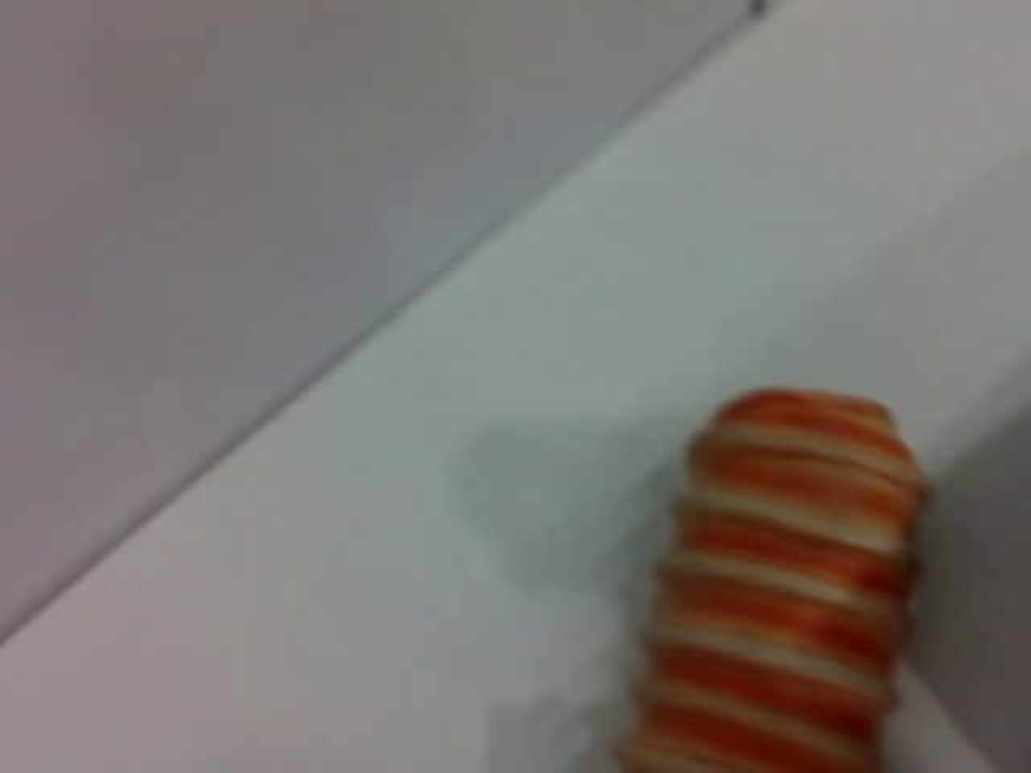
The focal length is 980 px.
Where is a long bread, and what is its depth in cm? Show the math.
Position in the image: (790, 598)
Opposite edges: (658, 569), (909, 617)
Apparent size = sqrt((909 - 658)**2 + (617 - 569)**2) = 256 px
Physical size ~ 5.8 cm
Depth = focal length * physical size / apparent size = 980 * 5.8 / 256 = 22.2 cm
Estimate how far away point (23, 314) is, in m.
0.24
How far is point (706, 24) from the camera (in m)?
0.34
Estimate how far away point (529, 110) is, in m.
0.31
